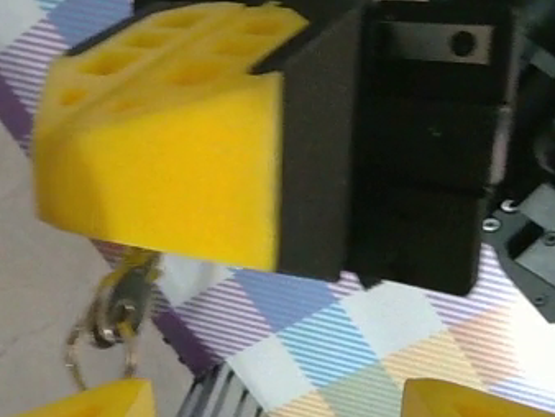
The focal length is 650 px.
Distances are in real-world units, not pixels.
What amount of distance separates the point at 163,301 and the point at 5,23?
360 millimetres

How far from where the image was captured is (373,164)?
0.153 m

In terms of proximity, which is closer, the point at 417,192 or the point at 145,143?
the point at 145,143

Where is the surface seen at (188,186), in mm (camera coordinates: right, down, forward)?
(-14, -3, 100)

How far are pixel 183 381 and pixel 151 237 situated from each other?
2.071 ft

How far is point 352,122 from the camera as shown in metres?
0.130

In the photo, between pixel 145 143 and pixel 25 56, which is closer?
pixel 145 143

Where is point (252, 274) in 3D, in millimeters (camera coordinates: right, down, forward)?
(-29, 75, 743)

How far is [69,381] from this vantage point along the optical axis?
563mm

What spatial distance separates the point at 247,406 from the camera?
2.564ft

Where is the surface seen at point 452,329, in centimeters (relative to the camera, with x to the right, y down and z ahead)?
(19.5, 13.4, 72.7)

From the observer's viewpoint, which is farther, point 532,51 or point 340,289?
point 340,289

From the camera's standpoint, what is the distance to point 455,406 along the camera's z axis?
0.082m

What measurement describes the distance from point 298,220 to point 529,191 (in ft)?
0.456

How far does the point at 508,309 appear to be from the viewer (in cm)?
70.8

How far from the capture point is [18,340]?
0.534m

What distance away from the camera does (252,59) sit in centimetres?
10.7

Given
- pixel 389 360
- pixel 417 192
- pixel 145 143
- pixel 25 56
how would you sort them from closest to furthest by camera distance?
pixel 145 143 < pixel 417 192 < pixel 25 56 < pixel 389 360

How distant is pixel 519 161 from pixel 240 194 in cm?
15.9

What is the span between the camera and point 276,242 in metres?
0.108

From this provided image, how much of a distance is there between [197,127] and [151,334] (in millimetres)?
626

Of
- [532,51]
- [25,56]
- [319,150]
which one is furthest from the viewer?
[25,56]

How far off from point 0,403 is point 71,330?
109mm
